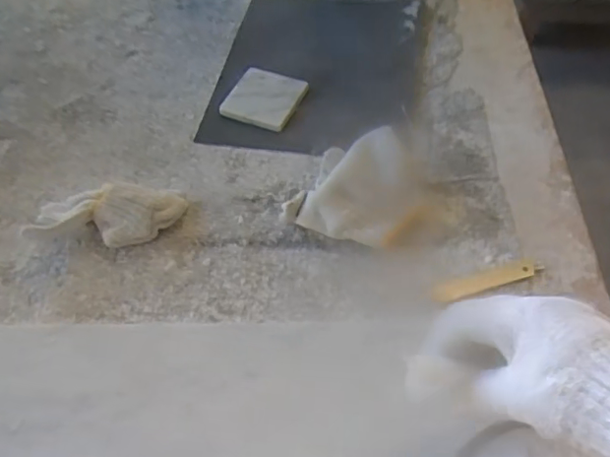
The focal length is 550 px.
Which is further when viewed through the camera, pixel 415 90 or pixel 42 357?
pixel 415 90

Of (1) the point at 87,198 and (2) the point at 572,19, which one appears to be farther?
(2) the point at 572,19

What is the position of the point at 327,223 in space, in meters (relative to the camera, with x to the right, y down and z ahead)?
(0.020, -0.005, 0.503)

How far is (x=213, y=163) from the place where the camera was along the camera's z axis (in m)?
0.580

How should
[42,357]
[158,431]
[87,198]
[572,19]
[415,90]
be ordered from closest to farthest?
1. [158,431]
2. [42,357]
3. [87,198]
4. [415,90]
5. [572,19]

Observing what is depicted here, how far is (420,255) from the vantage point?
0.498 meters

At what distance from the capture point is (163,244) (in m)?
0.524

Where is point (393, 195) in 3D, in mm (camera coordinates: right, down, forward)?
(82, -31, 511)

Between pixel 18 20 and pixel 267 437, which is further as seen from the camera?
pixel 18 20

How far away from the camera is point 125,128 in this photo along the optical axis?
0.618 metres

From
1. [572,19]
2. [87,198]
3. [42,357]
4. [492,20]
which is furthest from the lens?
[572,19]

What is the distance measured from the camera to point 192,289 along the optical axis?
1.631 feet

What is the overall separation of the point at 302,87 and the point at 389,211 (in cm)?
20.0

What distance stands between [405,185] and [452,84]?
176 millimetres

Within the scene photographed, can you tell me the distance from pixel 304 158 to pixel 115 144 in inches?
8.32

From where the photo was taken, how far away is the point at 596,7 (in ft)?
5.318

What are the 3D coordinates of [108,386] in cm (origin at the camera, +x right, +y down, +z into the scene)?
(-15.8, 12.7, 44.2)

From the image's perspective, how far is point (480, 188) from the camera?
0.544m

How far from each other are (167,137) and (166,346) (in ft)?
0.817

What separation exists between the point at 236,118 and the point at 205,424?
1.081 ft

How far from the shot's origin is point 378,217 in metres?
0.504

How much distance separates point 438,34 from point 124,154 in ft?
1.319

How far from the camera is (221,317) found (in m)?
0.478
